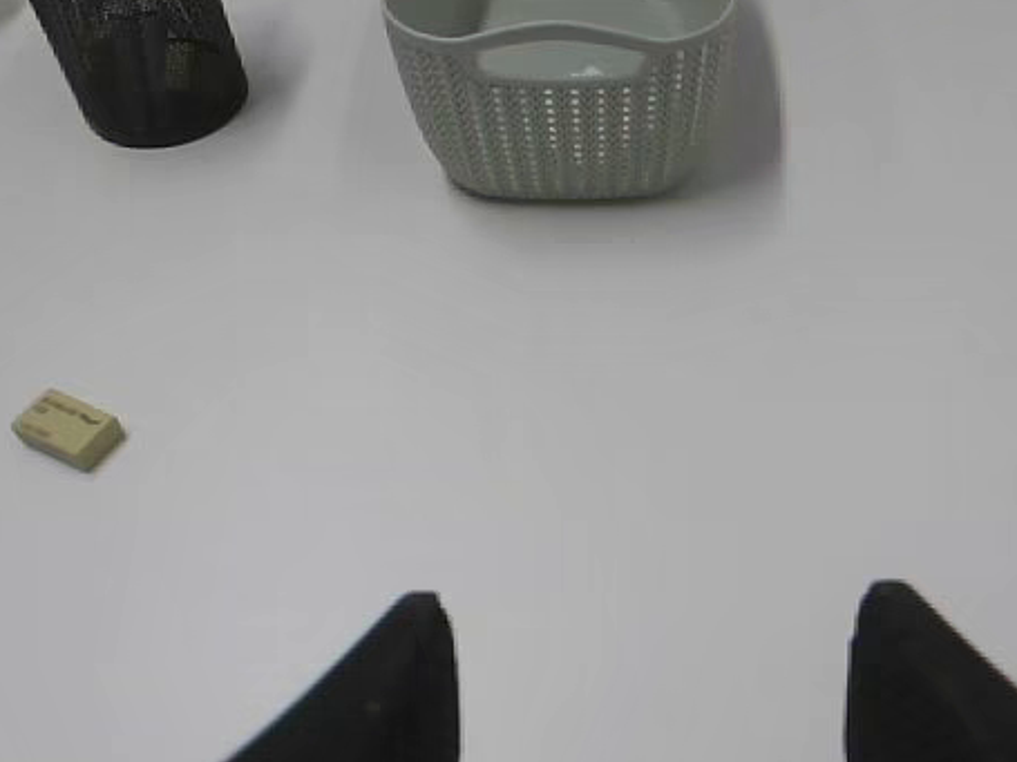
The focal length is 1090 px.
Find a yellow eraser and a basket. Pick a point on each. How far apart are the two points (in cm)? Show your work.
Yellow eraser: pixel (63, 427), depth ~ 39.6 cm
Basket: pixel (564, 70), depth ~ 45.1 cm
Difference across the image ~ 22.8 cm
Depth difference = 45.1 - 39.6 = 5.5 cm
Distance = sqrt(difference across the image**2 + depth difference**2) = sqrt(22.8**2 + 5.5**2) = 23.5 cm
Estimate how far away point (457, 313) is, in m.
0.447
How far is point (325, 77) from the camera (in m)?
0.543
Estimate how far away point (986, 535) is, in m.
0.384
